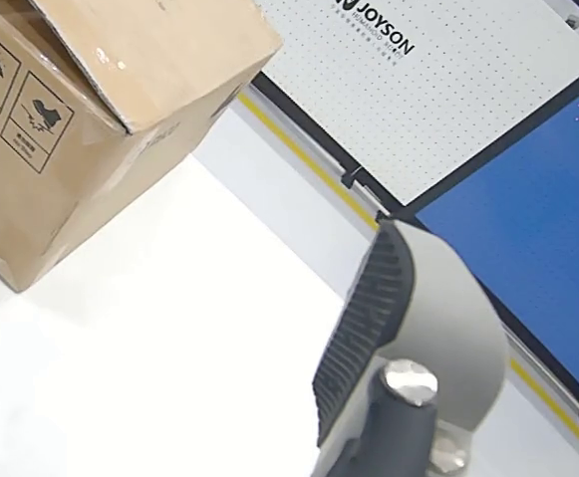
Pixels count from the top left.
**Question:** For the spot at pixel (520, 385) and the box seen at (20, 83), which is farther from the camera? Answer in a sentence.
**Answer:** Between the spot at pixel (520, 385) and the box seen at (20, 83), the greater distance from the camera belongs to the spot at pixel (520, 385).

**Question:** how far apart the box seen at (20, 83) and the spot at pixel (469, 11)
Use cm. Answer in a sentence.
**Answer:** The estimated distance from the spot at pixel (469, 11) to the box seen at (20, 83) is 231.0 centimeters.

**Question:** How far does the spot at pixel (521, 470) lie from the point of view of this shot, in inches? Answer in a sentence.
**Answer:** The camera sees the spot at pixel (521, 470) at a depth of 81.3 inches.

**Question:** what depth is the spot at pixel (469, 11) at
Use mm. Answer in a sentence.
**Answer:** The estimated depth of the spot at pixel (469, 11) from the camera is 2191 millimeters.

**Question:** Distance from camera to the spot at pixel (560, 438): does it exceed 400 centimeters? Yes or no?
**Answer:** no

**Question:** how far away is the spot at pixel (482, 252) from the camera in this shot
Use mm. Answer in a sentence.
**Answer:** The z-distance from the camera to the spot at pixel (482, 252) is 2617 millimeters.

